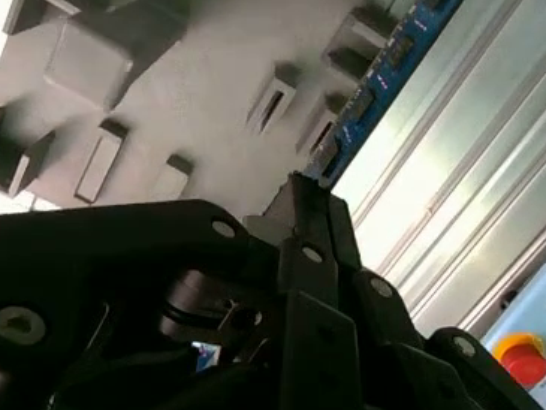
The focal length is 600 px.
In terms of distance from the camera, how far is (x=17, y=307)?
0.076 m

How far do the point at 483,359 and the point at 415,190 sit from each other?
285mm

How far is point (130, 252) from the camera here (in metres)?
0.097

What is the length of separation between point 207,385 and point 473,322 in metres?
0.399

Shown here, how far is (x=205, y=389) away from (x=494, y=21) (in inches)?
13.11

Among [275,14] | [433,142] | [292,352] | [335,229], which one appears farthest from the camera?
[433,142]

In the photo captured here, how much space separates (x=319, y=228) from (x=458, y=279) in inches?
12.31

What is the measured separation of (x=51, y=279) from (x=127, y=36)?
18.2 centimetres

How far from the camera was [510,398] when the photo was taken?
111 mm

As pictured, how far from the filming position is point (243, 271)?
0.115 meters

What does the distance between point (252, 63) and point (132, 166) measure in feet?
0.340

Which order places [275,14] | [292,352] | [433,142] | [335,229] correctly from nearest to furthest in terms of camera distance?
[292,352] < [335,229] < [275,14] < [433,142]

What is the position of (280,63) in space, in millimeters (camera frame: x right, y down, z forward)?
(4, -84, 363)

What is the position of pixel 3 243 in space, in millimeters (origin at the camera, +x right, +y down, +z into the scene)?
(-39, 6, 84)

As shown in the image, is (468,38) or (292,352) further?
(468,38)

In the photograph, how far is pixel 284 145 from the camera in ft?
1.260

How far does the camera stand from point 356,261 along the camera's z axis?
139 millimetres

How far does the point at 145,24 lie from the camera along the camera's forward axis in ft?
0.966

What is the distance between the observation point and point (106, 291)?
0.095 m

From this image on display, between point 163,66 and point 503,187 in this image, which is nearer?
point 163,66

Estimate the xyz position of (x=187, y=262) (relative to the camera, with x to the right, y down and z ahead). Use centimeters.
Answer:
(-1.5, 1.0, 10.6)

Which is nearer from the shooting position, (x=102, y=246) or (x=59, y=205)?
(x=102, y=246)

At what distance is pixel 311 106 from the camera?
372mm
